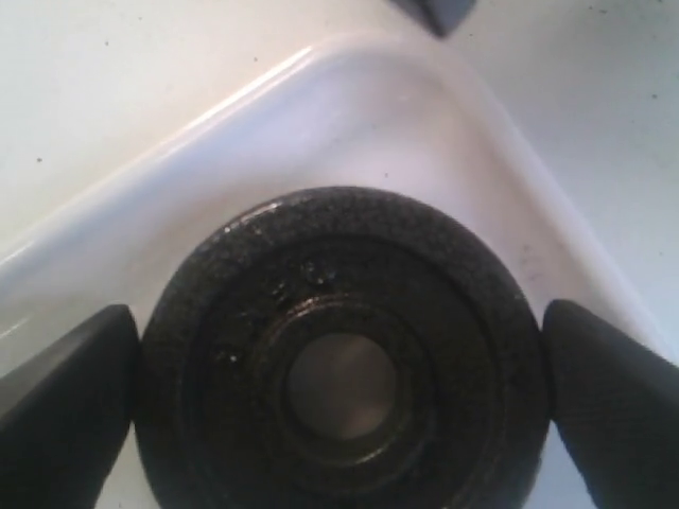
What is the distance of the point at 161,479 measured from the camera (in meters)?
0.092

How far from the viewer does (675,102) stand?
12.2 centimetres

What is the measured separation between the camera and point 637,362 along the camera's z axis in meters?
0.081

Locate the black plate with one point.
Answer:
[340, 228]

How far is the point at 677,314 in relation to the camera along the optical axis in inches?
4.66

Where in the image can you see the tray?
(350, 94)
